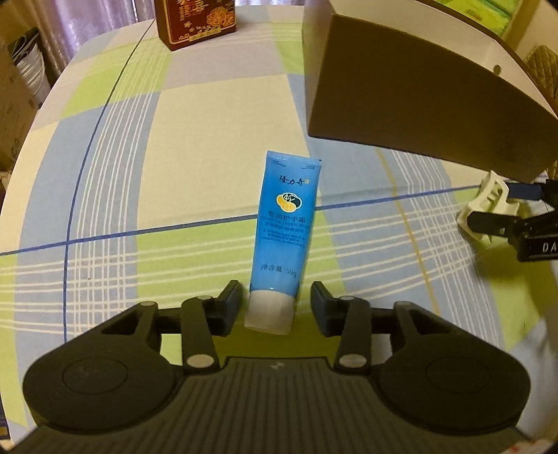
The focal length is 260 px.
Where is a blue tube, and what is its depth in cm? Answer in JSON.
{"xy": [289, 188], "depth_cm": 16.8}
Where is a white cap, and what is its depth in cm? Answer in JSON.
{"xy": [270, 313], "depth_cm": 15.3}
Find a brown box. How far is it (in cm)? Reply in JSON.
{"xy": [185, 22], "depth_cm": 25.3}
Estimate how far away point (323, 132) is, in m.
0.22
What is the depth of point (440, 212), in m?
0.21
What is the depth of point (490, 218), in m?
0.16
